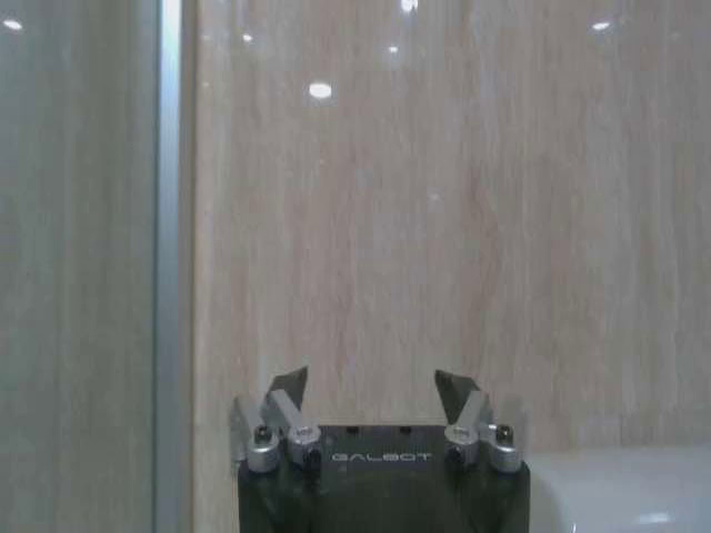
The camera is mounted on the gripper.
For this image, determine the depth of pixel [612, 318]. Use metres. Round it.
0.48m
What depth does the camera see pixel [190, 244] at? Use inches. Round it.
16in
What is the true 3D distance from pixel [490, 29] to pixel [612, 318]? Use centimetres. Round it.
33cm
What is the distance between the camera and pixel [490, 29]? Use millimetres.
481mm
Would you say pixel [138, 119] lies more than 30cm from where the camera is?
yep
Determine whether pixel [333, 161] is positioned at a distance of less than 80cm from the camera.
yep
